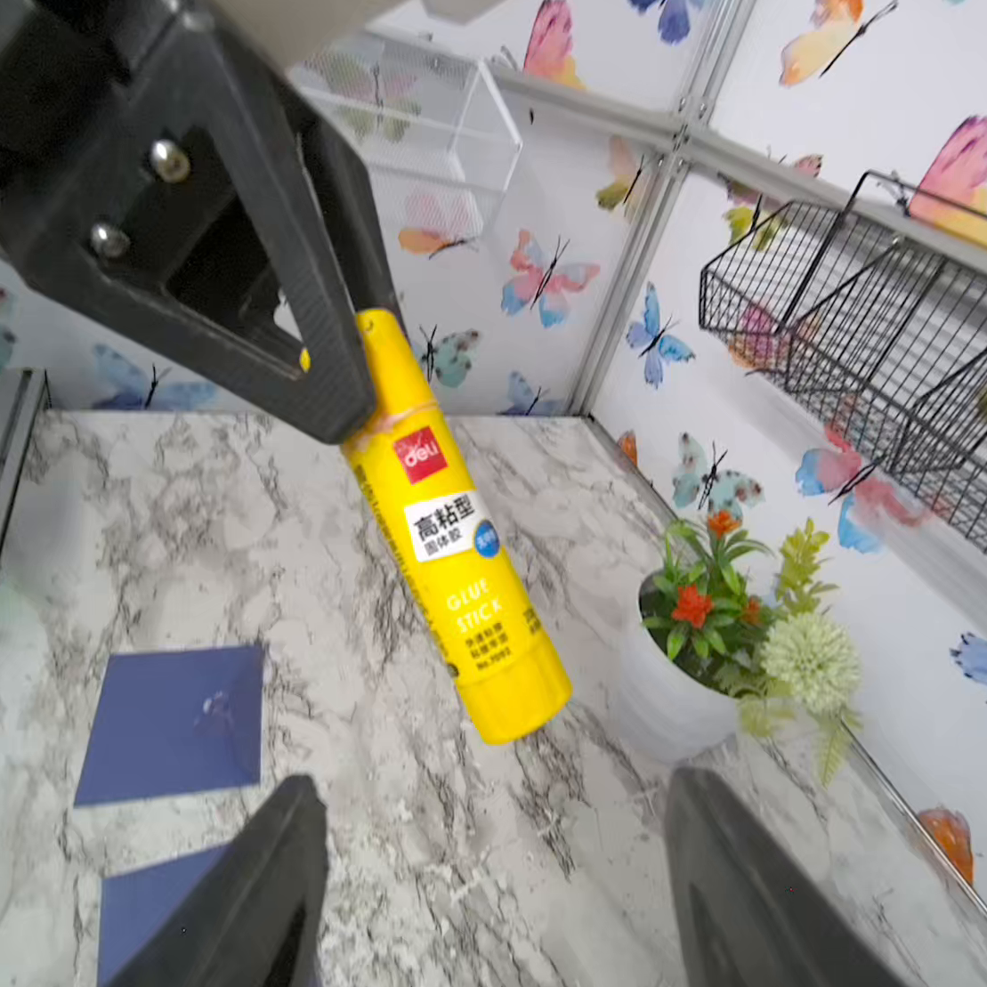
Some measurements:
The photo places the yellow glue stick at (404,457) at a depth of 115 millimeters.
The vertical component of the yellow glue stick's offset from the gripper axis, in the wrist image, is 39 millimeters up.
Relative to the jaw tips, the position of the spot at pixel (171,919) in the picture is lower.
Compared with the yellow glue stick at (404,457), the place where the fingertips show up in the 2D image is lower.
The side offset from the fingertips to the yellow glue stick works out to 16 millimeters to the left.
